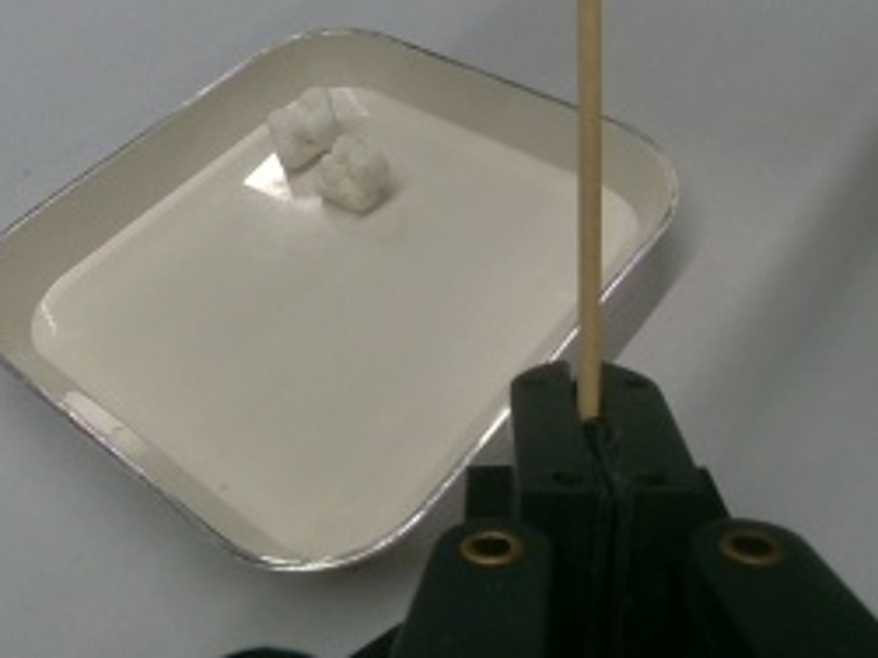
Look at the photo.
Q: gripper aperture needed for the white marshmallow near (355, 180) in cm? Leave out the unit.
A: 2.1
Q: In terms of distance to the camera, which is greater: the thin wooden skewer near (589, 400) or the white marshmallow near (355, 180)?
A: white marshmallow
